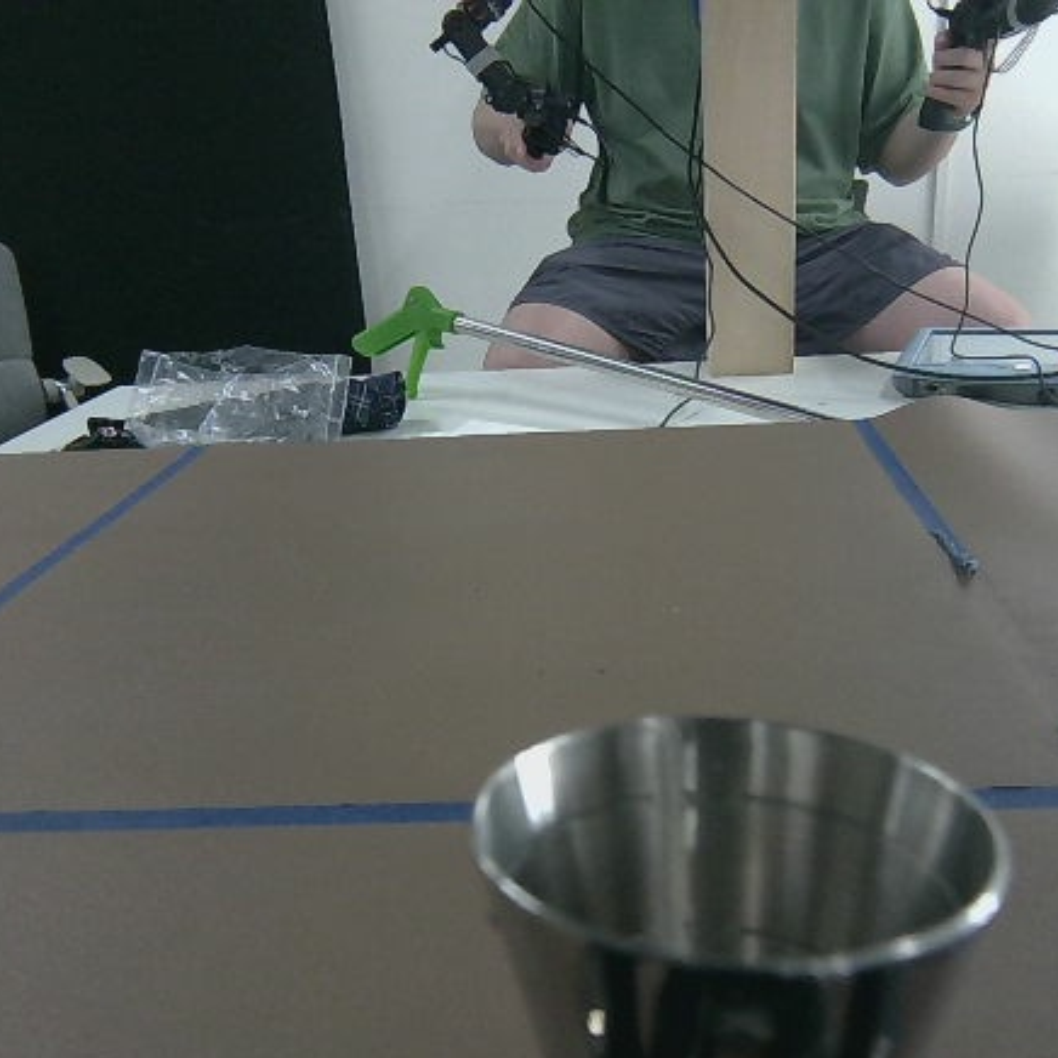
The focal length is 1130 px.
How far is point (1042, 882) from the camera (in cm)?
27.4
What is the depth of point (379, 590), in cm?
47.0
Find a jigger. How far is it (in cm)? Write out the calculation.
Position in the image: (741, 903)
Edge pixels: (505, 940), (967, 940)
Size in pixels = 967 - 505 = 462 px
Real size ≈ 7.4 cm
Depth = focal length × real size / size in pixels = 1130 × 7.4 / 462 = 18.1 cm
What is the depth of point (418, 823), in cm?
31.1
